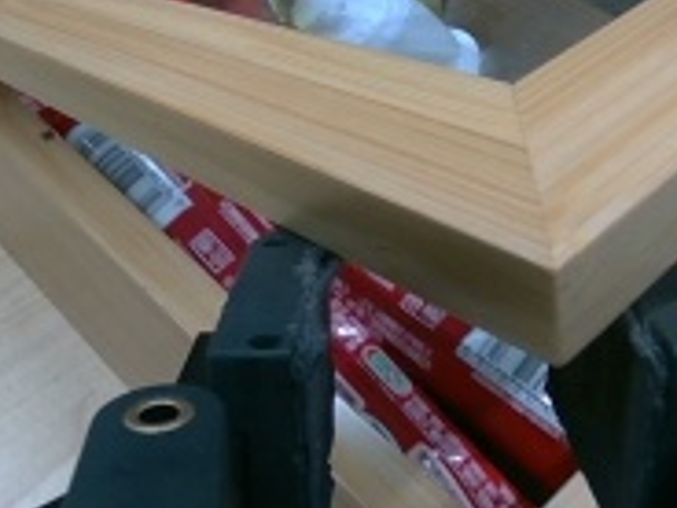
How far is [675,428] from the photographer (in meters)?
0.075

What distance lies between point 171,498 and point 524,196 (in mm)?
44

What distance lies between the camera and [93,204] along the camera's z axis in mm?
175

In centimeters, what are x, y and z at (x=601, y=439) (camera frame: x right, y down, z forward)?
(3.0, 2.2, 9.0)

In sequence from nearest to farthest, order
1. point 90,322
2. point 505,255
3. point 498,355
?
point 505,255, point 498,355, point 90,322

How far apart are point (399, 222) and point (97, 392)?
0.169m

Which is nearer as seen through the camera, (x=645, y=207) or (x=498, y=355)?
(x=645, y=207)

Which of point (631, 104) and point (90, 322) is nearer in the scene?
point (631, 104)

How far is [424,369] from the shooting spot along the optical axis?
0.174 m

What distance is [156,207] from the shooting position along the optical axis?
0.182 metres

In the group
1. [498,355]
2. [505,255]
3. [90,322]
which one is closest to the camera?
[505,255]

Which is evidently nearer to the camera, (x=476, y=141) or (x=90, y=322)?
(x=476, y=141)

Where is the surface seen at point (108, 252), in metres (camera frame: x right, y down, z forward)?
(-0.047, 0.000, 0.166)

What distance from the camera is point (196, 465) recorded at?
66 mm

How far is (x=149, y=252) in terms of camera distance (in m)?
0.166

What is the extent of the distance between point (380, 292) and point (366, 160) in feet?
0.300

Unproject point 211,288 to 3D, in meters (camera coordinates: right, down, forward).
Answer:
(-0.025, 0.007, 0.159)

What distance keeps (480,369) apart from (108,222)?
84 mm

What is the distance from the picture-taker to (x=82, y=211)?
17.4 centimetres

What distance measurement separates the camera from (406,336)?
0.176 metres

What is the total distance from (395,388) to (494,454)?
26mm

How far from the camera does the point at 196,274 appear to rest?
6.36 inches

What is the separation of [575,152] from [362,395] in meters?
0.096
